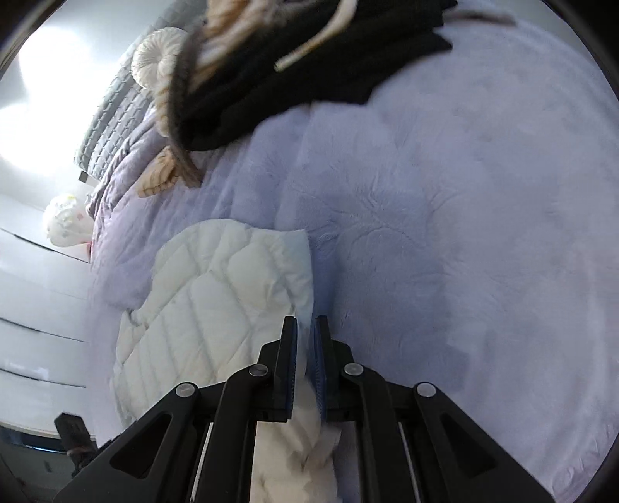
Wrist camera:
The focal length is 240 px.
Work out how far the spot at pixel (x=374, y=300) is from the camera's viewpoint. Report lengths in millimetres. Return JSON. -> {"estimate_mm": 126}
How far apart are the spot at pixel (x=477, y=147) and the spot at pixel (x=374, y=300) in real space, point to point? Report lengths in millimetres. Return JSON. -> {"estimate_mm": 120}
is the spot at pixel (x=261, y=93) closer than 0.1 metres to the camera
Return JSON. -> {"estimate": false}
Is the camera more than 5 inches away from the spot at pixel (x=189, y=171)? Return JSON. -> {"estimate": true}
